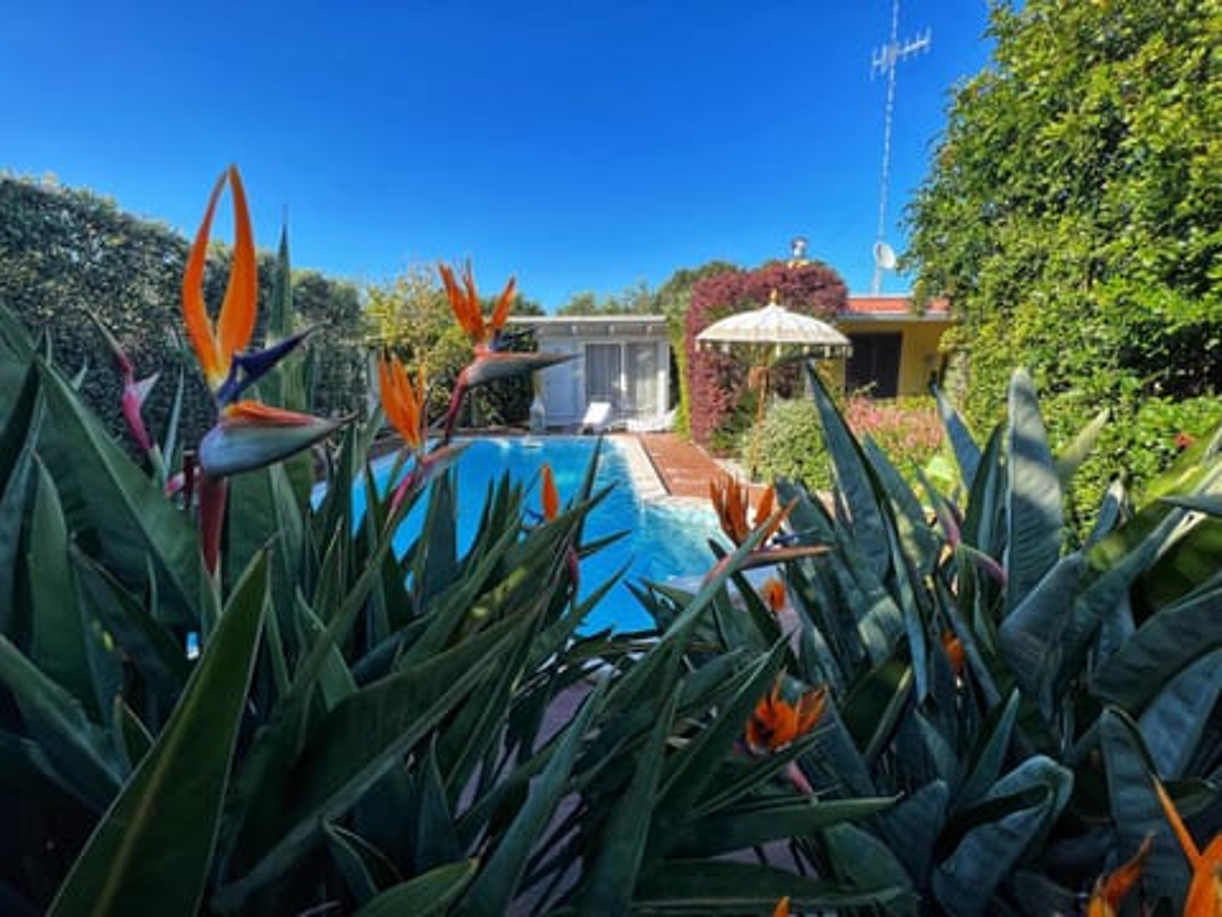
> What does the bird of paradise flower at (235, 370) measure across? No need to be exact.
8 centimetres
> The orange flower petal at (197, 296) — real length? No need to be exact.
12 centimetres
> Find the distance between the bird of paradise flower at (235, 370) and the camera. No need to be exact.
40 centimetres
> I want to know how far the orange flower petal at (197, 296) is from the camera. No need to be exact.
41 centimetres
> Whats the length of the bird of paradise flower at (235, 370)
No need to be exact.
22 centimetres
